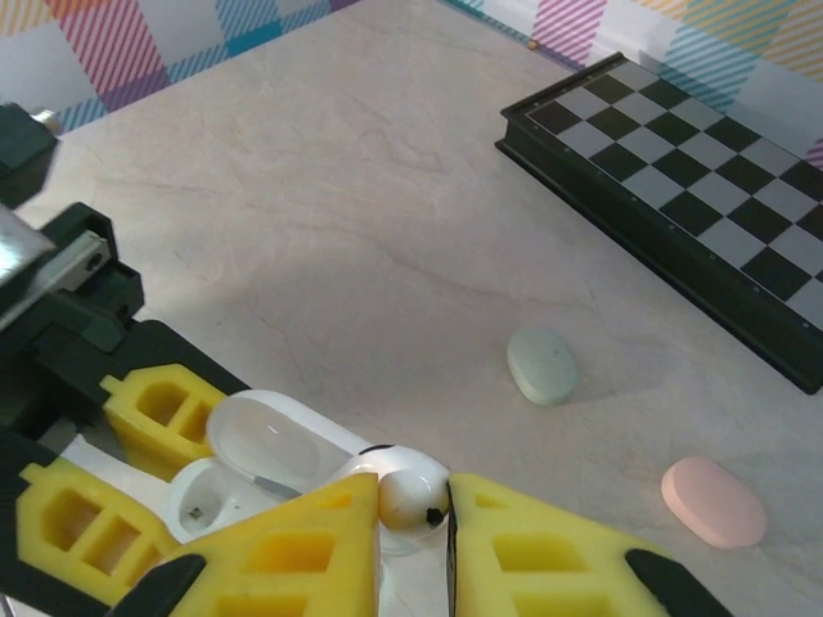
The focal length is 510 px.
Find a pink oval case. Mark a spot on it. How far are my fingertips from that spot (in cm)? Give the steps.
Where the fingertips would meet: pixel (413, 500), depth: about 9.3 cm
Pink oval case: pixel (704, 495), depth: about 31.5 cm
Ahead = object depth - fingertip depth = 31.5 - 9.3 = 22.2 cm
Right of the fingertips: about 18.6 cm
Down from the fingertips: about 8.2 cm
Distance = sqrt(ahead^2 + right^2 + down^2) = sqrt(22.2^2 + 18.6^2 + 8.2^2) = 30.1 cm
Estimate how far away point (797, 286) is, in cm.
38.5
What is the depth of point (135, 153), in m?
0.523
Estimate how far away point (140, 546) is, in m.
0.114
